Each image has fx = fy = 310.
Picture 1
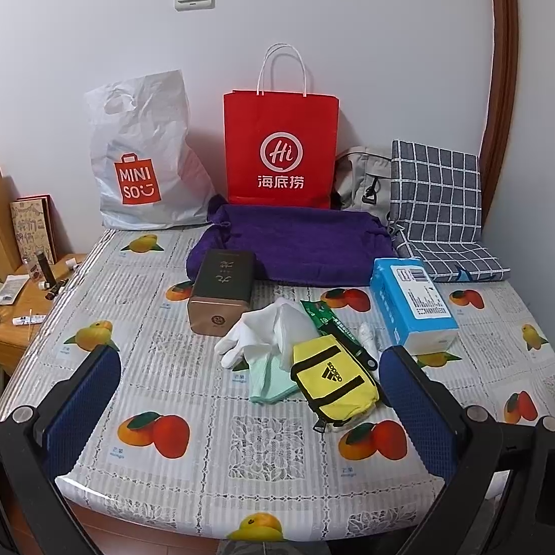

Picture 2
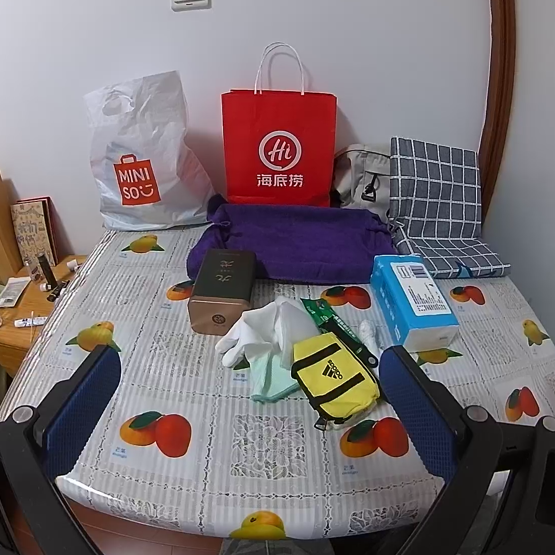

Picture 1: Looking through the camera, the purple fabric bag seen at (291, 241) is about 61 cm away.
